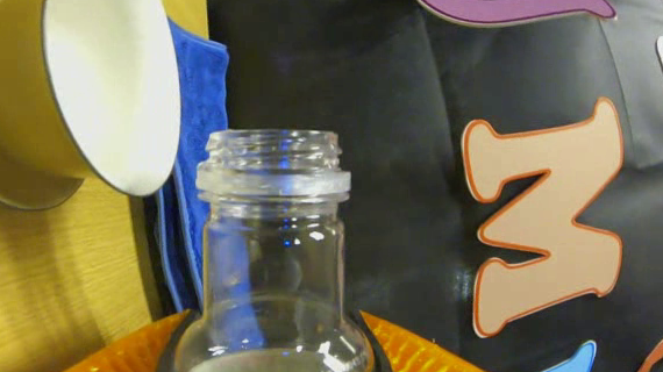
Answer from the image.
Question: Which is at less depth: the point at (x=364, y=228) or the cloth seen at (x=199, y=120)? Reply in plain English.
Answer: It looks like the cloth seen at (x=199, y=120) is nearer.

Question: Which is at less depth: the point at (x=492, y=74) or the point at (x=237, y=298)? Reply in plain English.
Answer: It looks like the point at (x=237, y=298) is nearer.

Question: the depth at the point at (x=480, y=193) in mm? Reply in plain English.
Answer: 505 mm from the camera.

